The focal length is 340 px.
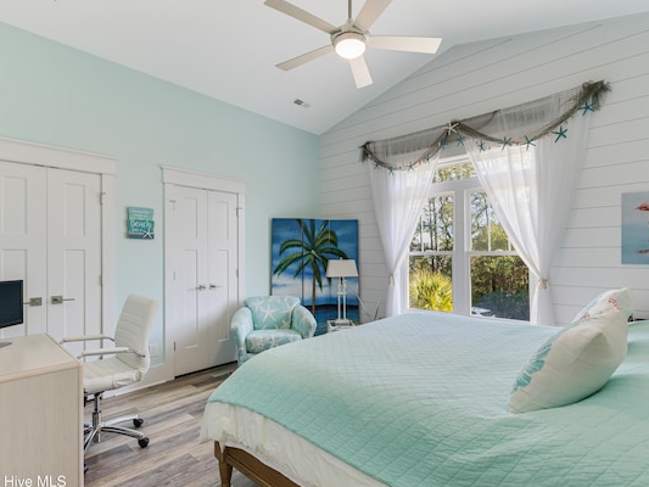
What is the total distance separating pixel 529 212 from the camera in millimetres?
3168

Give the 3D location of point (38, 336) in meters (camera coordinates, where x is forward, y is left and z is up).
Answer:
(2.45, 1.92, -0.63)

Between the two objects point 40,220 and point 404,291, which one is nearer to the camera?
point 40,220

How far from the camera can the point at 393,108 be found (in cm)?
435

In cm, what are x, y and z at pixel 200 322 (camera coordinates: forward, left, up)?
(397, 139, -89)

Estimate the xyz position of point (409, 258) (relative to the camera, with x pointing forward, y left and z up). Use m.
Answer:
(4.31, -1.09, -0.19)

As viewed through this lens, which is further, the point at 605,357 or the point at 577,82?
the point at 577,82

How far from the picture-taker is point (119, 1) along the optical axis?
2805mm

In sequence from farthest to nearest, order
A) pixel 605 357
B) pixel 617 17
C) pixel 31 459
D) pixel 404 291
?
pixel 404 291 → pixel 617 17 → pixel 31 459 → pixel 605 357

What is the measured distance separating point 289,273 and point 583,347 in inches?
147

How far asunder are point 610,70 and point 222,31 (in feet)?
11.2

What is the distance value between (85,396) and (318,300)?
2.63 metres

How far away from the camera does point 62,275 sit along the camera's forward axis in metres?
3.14

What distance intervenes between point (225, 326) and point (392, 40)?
346 centimetres

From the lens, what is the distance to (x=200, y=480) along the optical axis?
2.08m

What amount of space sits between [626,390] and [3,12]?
175 inches

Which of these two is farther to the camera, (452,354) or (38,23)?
(38,23)

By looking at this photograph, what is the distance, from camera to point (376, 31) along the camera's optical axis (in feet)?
11.0

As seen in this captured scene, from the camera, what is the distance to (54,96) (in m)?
3.12

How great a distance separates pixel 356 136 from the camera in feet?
15.6

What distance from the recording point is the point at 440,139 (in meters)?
3.81

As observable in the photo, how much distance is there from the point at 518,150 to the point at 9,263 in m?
4.54

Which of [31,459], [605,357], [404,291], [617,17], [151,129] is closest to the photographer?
[605,357]
